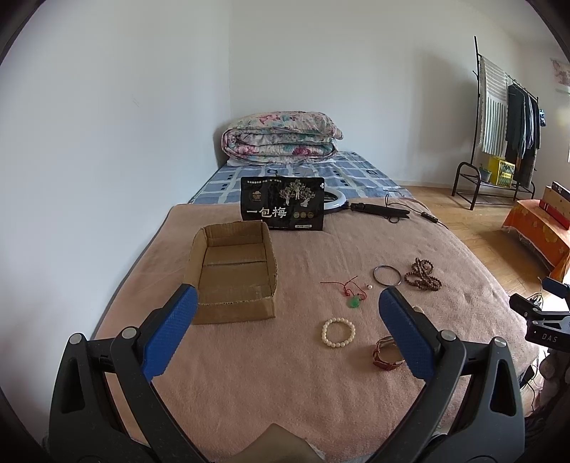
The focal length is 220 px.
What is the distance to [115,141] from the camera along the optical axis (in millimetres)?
396

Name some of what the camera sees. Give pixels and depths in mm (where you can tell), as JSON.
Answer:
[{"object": "black snack bag", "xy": [282, 208], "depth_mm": 616}, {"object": "folded floral quilt", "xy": [281, 137], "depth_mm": 1266}, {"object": "bracelet", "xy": [337, 331]}, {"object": "red-strapped watch", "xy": [386, 354], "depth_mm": 286}, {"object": "empty cardboard box", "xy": [233, 272], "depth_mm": 470}]

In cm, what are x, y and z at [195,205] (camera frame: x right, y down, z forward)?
(-33.3, -7.0, 76.3)

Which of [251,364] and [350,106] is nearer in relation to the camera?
[251,364]

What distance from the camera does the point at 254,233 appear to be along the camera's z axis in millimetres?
563

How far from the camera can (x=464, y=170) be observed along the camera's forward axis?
166.9 cm

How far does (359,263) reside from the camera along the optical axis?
1.625 feet

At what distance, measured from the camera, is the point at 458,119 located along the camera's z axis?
155.4 centimetres

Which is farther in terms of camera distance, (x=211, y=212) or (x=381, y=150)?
(x=381, y=150)

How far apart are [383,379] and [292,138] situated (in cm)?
127.9

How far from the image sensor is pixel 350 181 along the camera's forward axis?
105.8cm

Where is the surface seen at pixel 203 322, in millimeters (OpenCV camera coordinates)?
(-146, 175, 346)

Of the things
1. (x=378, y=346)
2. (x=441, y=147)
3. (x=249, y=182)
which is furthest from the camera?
(x=441, y=147)

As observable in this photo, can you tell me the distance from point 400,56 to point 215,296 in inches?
87.01

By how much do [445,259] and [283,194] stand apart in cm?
49.2

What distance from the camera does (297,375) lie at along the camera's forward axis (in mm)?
273

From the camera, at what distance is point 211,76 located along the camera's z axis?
1.041 metres

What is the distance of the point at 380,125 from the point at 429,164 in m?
0.698
